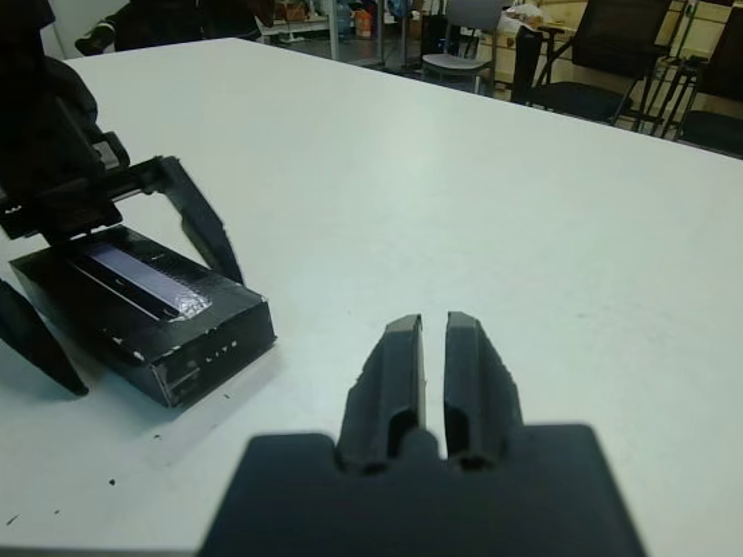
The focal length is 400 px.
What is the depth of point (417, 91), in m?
0.568
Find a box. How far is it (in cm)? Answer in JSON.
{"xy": [166, 322], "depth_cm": 16.0}
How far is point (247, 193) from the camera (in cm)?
31.2
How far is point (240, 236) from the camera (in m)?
0.268
